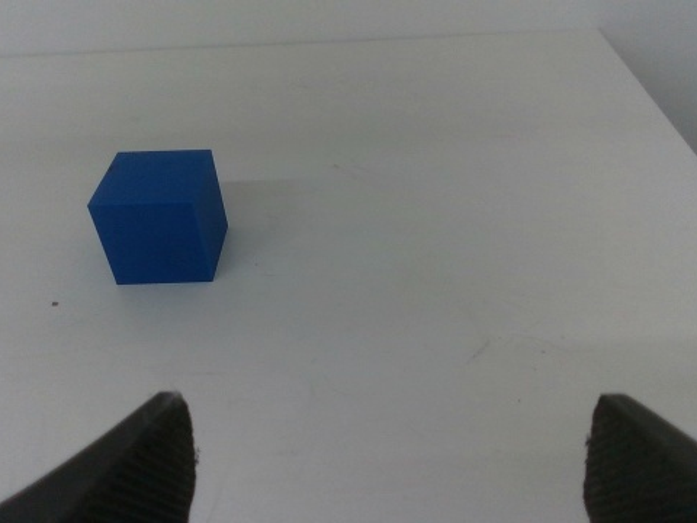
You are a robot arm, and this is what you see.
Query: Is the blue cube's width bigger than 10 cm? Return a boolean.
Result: false
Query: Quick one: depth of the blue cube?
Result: 32 cm
